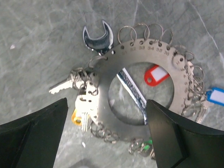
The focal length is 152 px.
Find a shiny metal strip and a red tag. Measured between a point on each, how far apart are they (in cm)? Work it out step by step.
Shiny metal strip: at (133, 92), depth ≈ 19.9 cm
Red tag: at (156, 75), depth ≈ 19.1 cm
Offset in the image plane ≈ 3.6 cm
Depth offset = 19.9 - 19.1 = 0.8 cm
Distance = √(offset in the image plane² + depth offset²) = √(3.6² + 0.8²) = 3.7 cm
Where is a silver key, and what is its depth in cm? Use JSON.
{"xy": [61, 86], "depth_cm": 18.8}
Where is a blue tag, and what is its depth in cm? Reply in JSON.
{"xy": [220, 96], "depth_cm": 21.2}
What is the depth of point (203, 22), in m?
0.185
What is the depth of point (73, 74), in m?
0.186
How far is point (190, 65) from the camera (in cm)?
19.7
